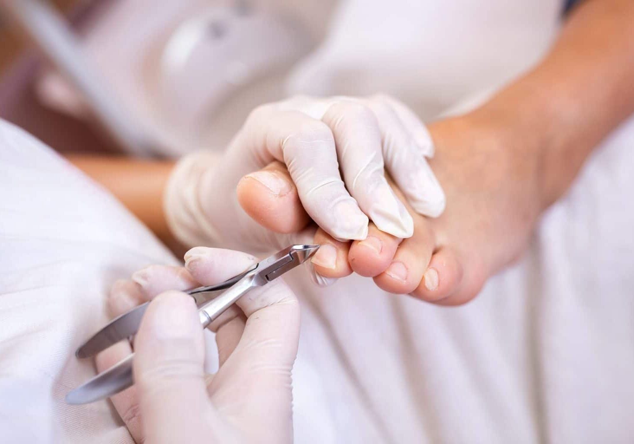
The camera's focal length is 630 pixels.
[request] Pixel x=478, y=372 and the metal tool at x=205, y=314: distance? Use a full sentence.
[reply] The metal tool at x=205, y=314 lies at a distance from pixel x=478, y=372 of about 15.3 cm.
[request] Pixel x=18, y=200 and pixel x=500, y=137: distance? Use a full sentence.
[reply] Pixel x=500, y=137 lies at a distance from pixel x=18, y=200 of about 24.7 cm.
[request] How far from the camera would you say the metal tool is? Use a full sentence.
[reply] Looking through the camera, the metal tool is about 23.6 cm away.
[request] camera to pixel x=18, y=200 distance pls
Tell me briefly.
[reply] By my estimate, pixel x=18, y=200 is 27.8 cm from the camera.
